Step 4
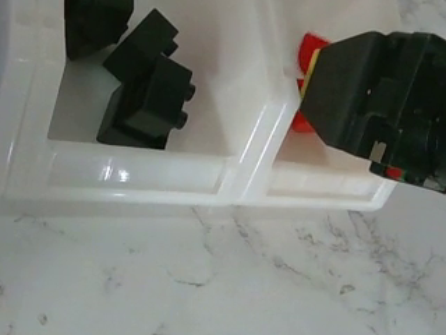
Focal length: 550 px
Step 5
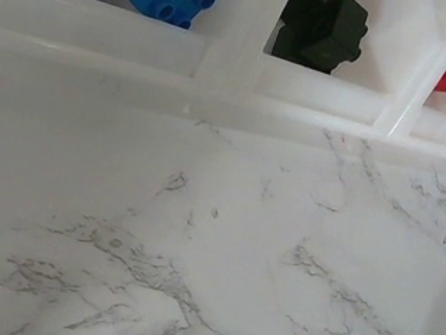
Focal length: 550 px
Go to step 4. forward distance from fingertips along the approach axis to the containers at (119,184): 14.3cm
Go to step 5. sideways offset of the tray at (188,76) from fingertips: Left 1.5cm
